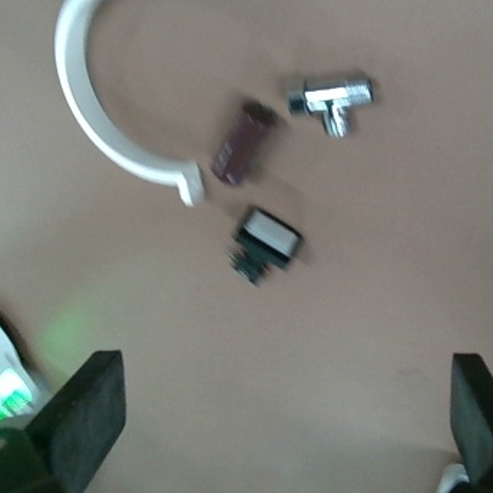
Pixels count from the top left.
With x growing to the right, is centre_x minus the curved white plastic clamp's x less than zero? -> No
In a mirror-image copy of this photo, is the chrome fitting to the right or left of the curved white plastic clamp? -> Left
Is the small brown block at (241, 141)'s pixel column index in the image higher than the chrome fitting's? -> No
